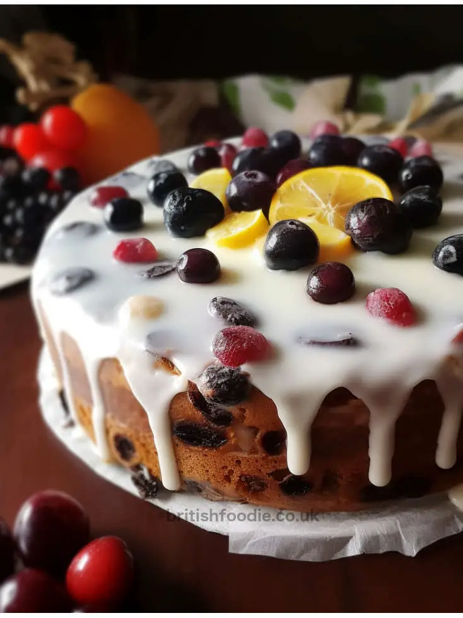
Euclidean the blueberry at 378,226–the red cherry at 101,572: 5.7 inches
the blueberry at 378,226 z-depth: 12.8 inches
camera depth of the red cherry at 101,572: 11.3 inches
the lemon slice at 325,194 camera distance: 13.8 inches
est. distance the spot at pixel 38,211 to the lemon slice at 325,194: 6.7 inches
